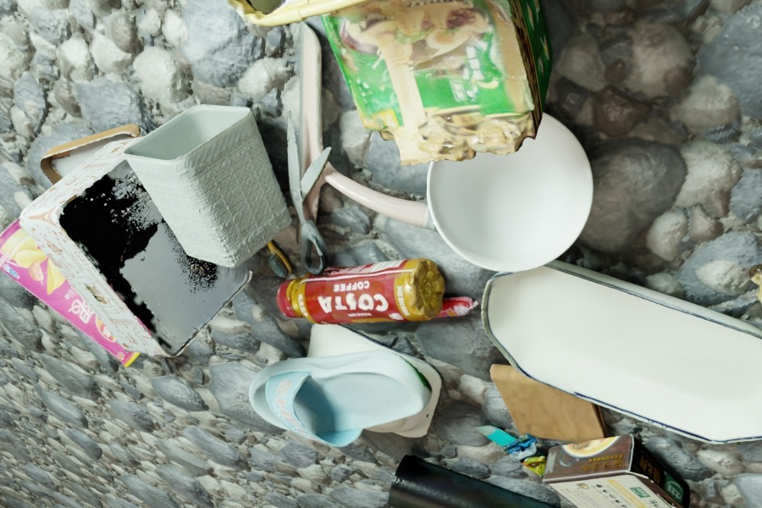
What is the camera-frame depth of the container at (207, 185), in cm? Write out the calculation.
Opposite edges: (176, 115), (259, 249)
Real span across the view ≈ 13.8 cm
Span in the image = √((259 - 176)² + (249 - 115)²) = 158 px
Focal length ≈ 780 px
Distance = focal length × real span / span in the image = 780 × 13.8 / 158 = 68.1 cm
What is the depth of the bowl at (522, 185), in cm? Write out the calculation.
Opposite edges: (435, 229), (589, 161)
Real span across the view ≈ 12.5 cm
Span in the image = √((589 - 435)² + (229 - 161)²) = 168 px
Distance = focal length × real span / span in the image = 780 × 12.5 / 168 = 58.0 cm
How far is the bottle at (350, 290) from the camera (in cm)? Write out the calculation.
Opposite edges: (276, 294), (445, 288)
Real span across the view ≈ 16.3 cm
Span in the image = √((445 - 276)² + (294 - 288)²) = 169 px
Distance = focal length × real span / span in the image = 780 × 16.3 / 169 = 75.2 cm
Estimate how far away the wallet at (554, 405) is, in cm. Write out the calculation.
Opposite edges: (491, 379), (605, 433)
Real span across the view ≈ 12.8 cm
Span in the image = √((605 - 491)² + (433 - 379)²) = 126 px
Distance = focal length × real span / span in the image = 780 × 12.8 / 126 = 79.2 cm
